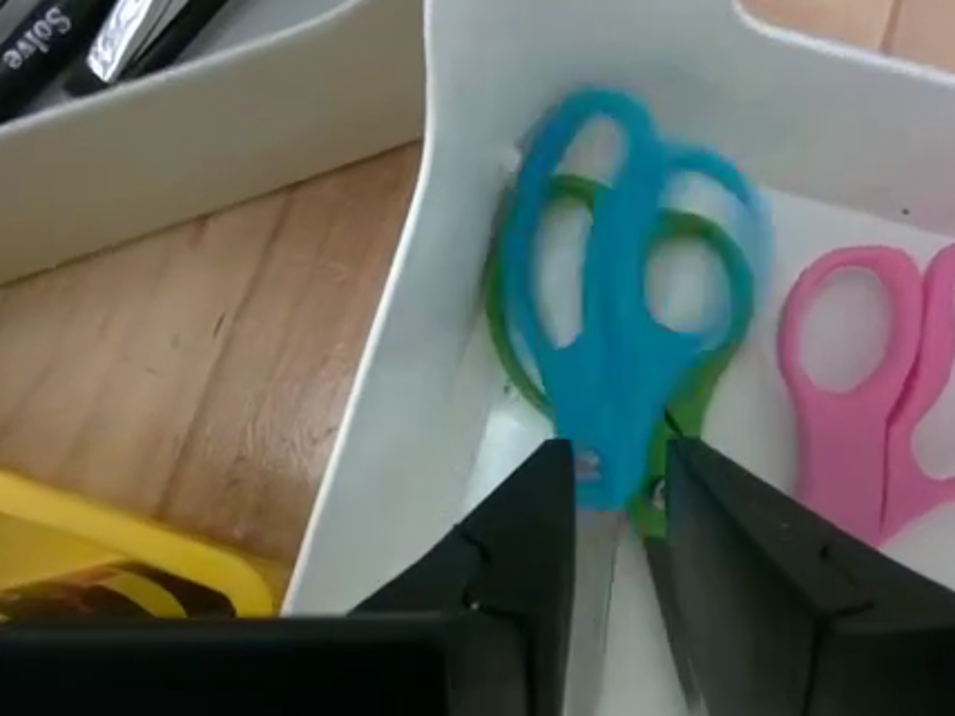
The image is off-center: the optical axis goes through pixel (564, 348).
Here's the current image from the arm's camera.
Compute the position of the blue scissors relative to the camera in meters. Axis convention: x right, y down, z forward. (0.010, 0.005, 0.147)
